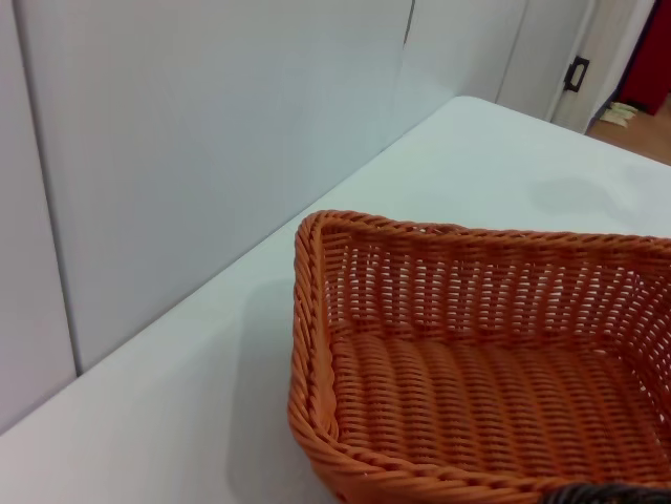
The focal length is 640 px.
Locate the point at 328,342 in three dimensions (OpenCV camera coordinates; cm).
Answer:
(0.0, 6.1, 44.1)

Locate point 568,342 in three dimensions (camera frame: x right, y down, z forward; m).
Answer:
(0.173, 0.063, 0.464)

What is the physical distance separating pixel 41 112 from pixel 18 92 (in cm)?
1.5

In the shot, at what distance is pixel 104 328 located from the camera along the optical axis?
40.7 centimetres

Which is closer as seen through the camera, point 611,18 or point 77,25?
point 77,25

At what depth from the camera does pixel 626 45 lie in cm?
204.4

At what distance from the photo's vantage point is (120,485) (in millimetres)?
357

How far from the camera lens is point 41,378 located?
380mm

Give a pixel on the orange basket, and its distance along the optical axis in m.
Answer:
(472, 387), 0.427 m

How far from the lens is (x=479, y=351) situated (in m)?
0.46

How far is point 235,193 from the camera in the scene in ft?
1.52

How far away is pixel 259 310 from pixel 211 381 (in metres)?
0.07

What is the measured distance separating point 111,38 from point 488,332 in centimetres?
30.9

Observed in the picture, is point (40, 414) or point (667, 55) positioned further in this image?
point (667, 55)

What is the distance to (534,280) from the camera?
44.6 centimetres

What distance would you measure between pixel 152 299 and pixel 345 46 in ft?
0.81

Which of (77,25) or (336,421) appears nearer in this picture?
(77,25)

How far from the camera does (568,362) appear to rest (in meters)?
0.46
